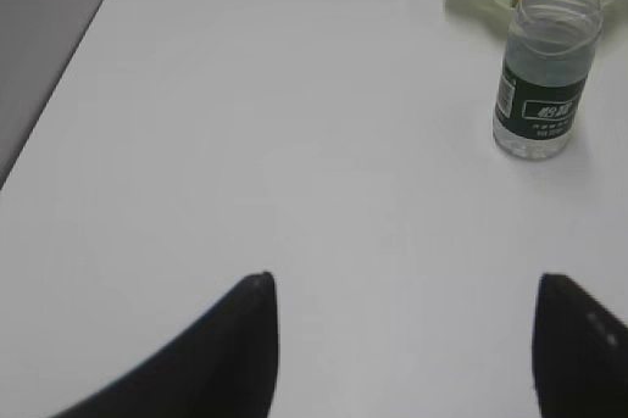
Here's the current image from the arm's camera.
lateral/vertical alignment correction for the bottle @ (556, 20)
right 9.6 cm; up 2.2 cm
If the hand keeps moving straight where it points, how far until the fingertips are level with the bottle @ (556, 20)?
26.9 cm
